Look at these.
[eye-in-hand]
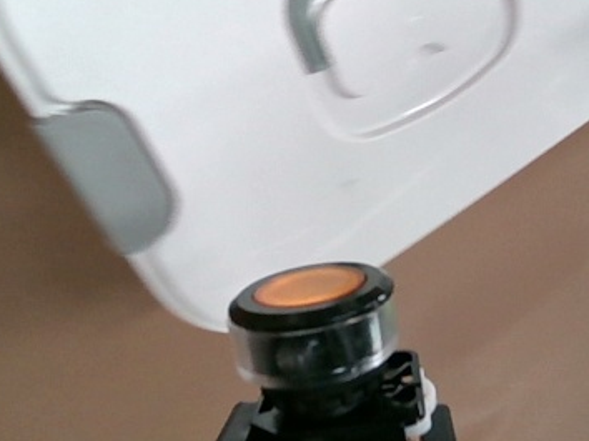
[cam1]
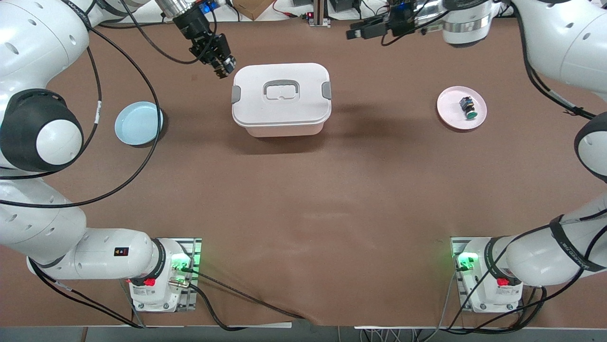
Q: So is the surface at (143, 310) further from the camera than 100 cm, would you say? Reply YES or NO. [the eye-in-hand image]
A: NO
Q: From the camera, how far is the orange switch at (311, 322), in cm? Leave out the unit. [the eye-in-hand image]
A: 13.2
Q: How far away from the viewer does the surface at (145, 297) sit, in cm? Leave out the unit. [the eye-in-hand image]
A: 46.7
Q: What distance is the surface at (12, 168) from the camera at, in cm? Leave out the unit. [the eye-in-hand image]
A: 40.4
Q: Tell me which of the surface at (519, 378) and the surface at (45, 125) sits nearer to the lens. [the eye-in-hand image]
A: surface at (45, 125)
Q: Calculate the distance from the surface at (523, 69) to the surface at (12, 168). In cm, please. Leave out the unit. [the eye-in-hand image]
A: 30.4
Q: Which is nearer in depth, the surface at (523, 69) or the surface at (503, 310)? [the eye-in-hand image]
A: surface at (523, 69)
